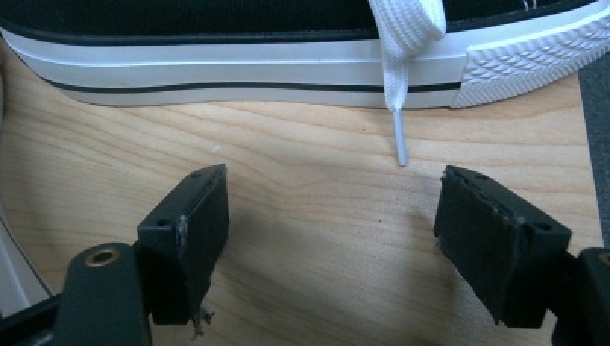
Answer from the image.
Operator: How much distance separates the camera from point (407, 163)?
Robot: It's 12.0 cm away.
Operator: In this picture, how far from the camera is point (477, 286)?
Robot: Around 7.6 cm.
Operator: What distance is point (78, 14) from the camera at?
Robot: Somewhere near 9.9 cm.
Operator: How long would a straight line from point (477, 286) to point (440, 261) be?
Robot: About 2.9 cm.
